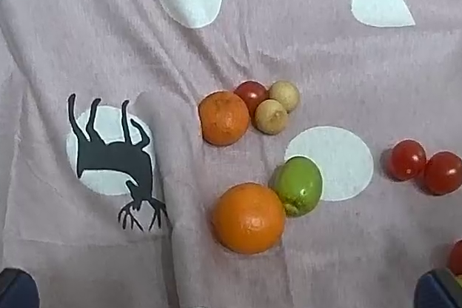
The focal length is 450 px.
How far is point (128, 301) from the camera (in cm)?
27.3
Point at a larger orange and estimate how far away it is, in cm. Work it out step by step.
Position in the image: (249, 213)
Edge pixels: (213, 228), (283, 208)
Apparent size = √((283 - 213)² + (228 - 208)²) = 73 px
Physical size ≈ 4.6 cm
Distance from the camera = focal length · physical size / apparent size = 450 · 4.6 / 73 = 28.4 cm
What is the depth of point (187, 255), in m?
0.262
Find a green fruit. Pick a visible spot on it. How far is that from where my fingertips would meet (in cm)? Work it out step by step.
Where the fingertips would meet: at (230, 262), depth ≈ 13.1 cm
Green fruit: at (298, 183), depth ≈ 29.8 cm
Ahead = object depth - fingertip depth = 29.8 - 13.1 = 16.7 cm
Right of the fingertips ≈ 4.5 cm
Down from the fingertips ≈ -0.9 cm
Total distance = √(ahead² + right² + down²) = √(16.7² + 4.5² + (-0.9)²) = 17.3 cm
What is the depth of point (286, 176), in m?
0.302
